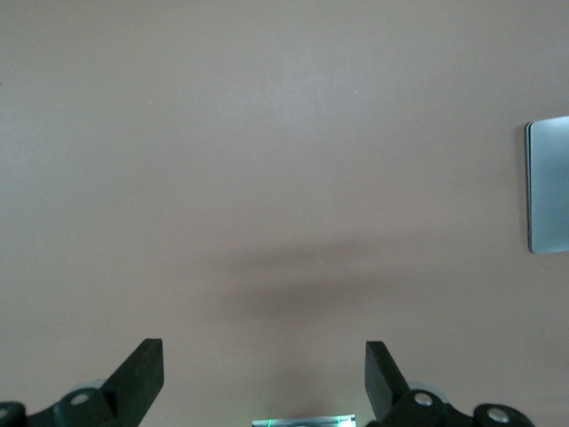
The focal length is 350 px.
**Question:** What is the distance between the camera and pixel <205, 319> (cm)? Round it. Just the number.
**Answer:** 62

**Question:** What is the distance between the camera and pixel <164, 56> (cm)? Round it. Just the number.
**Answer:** 54

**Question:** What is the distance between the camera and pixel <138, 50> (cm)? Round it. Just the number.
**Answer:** 54

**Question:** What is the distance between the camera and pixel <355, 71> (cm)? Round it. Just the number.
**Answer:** 53

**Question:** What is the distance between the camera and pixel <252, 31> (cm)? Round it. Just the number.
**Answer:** 53

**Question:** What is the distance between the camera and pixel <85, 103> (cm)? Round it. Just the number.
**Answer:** 56

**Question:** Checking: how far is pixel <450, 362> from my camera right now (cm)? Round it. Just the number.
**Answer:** 60

